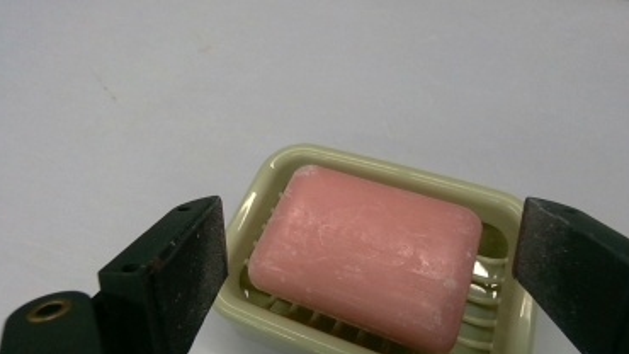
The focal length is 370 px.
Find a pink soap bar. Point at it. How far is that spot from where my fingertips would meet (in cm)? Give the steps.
Where the fingertips would meet: at (368, 225), depth ≈ 11.2 cm
Pink soap bar: at (366, 251), depth ≈ 13.0 cm
Ahead = object depth − fingertip depth = 13.0 − 11.2 = 1.8 cm
Right of the fingertips ≈ 0.1 cm
Down from the fingertips ≈ 1.0 cm
Total distance = √(ahead² + right² + down²) = √(1.8² + 0.1² + 1.0²) = 2.1 cm
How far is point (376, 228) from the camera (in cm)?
13.4
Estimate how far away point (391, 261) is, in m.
0.127
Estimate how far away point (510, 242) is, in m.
0.150
